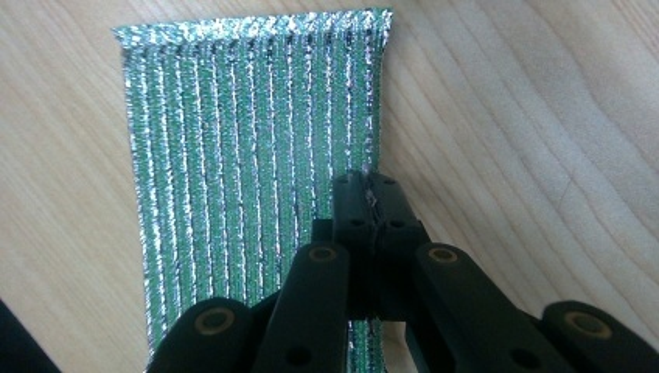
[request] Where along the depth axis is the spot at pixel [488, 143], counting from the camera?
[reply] Depth: 11.7 centimeters.
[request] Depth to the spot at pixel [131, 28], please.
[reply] Close to 10.8 centimeters.
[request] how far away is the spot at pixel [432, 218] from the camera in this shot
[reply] The spot at pixel [432, 218] sits about 12.4 centimeters away.
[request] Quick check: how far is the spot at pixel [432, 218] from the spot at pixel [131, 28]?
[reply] Roughly 12.0 centimeters.
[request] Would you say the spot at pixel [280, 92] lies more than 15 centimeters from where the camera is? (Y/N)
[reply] N.
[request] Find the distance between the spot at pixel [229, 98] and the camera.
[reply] I'd estimate 10.7 centimeters.
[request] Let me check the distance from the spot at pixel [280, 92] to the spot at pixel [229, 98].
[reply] Roughly 1.7 centimeters in a straight line.
